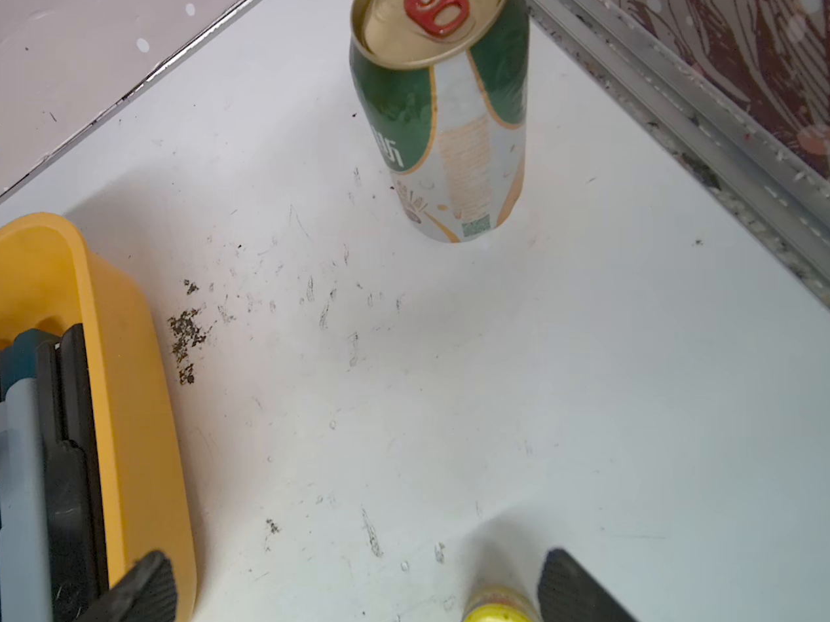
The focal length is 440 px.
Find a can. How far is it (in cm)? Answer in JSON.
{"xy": [440, 22], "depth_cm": 14.5}
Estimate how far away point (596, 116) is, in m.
0.241
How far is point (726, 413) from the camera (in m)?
0.187
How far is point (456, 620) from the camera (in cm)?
19.6
